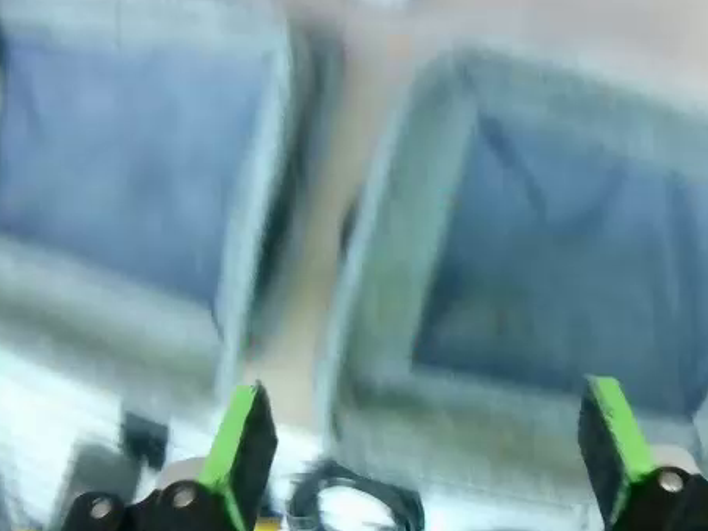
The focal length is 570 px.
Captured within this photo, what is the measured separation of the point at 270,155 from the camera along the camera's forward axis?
0.754 ft

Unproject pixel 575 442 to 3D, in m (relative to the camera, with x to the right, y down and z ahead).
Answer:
(0.141, 0.117, 0.336)

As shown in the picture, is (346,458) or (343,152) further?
(343,152)

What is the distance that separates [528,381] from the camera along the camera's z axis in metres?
0.336

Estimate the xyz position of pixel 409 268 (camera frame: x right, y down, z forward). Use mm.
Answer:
(31, 2, 320)

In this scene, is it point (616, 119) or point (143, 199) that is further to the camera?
point (143, 199)

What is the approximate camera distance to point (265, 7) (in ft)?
0.697

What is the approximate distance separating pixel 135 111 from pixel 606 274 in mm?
305

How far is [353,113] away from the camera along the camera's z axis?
0.319m

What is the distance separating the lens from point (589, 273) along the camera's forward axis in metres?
0.311

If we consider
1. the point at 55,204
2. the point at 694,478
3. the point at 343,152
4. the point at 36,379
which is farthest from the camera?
the point at 36,379

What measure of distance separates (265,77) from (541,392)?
0.253 m

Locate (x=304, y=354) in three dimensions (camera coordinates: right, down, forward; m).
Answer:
(-0.033, 0.058, 0.367)

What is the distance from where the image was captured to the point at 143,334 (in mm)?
358

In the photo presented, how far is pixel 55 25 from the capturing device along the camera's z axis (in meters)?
0.308

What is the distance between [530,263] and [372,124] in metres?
0.122

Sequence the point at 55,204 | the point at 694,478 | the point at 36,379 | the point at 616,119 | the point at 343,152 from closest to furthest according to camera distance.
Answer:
the point at 694,478
the point at 616,119
the point at 343,152
the point at 55,204
the point at 36,379

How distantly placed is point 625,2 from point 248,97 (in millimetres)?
227

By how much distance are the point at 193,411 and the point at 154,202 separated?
0.138 m

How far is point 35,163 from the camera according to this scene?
355mm

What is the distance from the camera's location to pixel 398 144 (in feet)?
0.760

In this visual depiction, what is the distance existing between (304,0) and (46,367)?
0.859 ft

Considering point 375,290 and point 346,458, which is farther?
point 375,290
